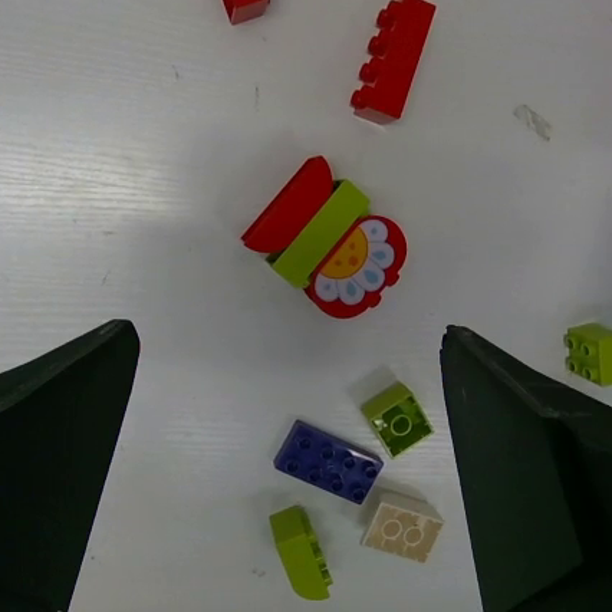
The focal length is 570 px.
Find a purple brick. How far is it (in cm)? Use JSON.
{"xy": [328, 460], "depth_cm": 34.7}
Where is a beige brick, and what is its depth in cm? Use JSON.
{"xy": [402, 526], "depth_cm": 35.4}
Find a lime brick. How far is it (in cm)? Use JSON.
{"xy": [398, 415], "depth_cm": 34.2}
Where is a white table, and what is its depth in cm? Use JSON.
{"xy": [17, 138], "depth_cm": 30.0}
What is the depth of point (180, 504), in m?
0.345
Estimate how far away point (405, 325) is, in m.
0.357
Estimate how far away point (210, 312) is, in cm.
33.2
